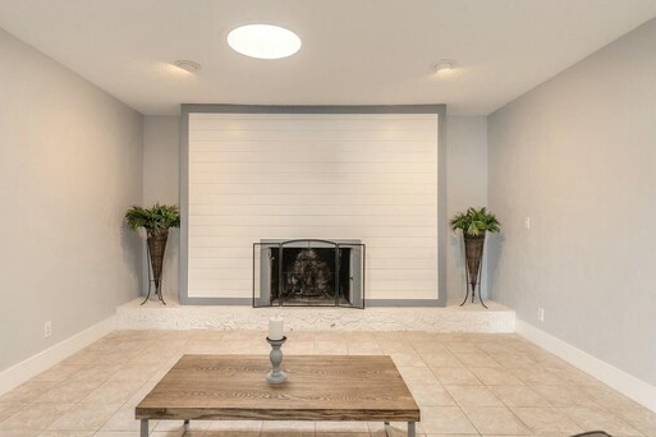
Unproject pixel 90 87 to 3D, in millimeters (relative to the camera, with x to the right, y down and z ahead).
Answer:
(-2356, -1297, 3657)

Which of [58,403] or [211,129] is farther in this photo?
[211,129]

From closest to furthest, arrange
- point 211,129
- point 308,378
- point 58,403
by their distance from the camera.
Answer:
point 308,378
point 58,403
point 211,129

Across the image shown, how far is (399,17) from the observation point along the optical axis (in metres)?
2.49

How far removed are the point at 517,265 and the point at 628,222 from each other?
159cm

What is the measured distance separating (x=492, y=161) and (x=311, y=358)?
376cm

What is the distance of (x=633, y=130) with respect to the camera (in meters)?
2.77

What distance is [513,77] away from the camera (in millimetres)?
3633

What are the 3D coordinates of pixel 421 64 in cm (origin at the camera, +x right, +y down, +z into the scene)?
(79, -131, 327)

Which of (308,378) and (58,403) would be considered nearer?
(308,378)

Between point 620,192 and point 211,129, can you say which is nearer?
point 620,192

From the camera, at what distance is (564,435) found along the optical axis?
2323mm

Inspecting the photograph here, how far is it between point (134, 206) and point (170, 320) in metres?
1.46

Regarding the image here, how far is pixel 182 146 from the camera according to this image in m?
4.38

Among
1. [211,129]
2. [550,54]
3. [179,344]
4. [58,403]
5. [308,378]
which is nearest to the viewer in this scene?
[308,378]

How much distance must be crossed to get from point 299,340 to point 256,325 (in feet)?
2.05

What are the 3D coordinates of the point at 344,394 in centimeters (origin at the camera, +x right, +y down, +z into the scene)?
(8, 85, 187)

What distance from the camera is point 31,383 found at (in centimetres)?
277

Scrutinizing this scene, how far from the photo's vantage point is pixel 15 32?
8.58ft

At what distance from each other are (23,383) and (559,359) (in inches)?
172

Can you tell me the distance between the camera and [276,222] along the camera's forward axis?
177 inches

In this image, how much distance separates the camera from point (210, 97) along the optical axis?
4153mm

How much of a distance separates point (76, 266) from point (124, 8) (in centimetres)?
237
